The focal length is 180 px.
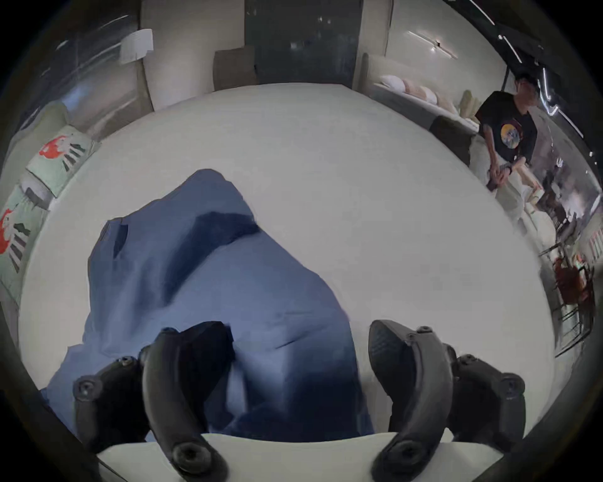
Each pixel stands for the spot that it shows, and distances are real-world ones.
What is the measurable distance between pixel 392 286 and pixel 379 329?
0.04 metres

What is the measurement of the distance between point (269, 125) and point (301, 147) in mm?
105

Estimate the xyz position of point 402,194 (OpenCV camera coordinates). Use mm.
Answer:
(114, -54, 177)

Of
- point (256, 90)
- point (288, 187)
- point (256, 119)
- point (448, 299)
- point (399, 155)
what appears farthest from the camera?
point (256, 90)

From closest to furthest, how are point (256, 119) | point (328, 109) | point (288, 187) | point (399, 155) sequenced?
1. point (288, 187)
2. point (399, 155)
3. point (256, 119)
4. point (328, 109)

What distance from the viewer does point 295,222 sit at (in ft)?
0.47

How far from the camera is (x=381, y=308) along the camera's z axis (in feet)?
0.35

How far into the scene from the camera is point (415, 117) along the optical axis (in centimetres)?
114.1

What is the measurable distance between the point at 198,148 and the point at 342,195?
9.07 inches

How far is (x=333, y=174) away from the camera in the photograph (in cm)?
18.6

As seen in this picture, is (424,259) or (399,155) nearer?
(424,259)

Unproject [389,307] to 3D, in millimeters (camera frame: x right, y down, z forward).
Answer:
(60, 45, 108)

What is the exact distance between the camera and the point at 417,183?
0.635 feet

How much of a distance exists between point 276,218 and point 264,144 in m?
0.14

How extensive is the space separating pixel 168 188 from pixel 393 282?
24.9 cm

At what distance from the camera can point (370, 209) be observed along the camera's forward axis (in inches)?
6.23

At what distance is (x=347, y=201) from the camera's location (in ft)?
0.53

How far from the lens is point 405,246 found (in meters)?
0.14

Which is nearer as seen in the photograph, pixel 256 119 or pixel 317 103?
pixel 256 119

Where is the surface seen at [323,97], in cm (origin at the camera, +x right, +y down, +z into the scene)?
(7.1, -46.3, 44.8)

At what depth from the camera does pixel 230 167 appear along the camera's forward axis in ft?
0.62

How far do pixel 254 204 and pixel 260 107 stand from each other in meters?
0.36

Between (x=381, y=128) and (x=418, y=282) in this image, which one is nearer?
(x=418, y=282)
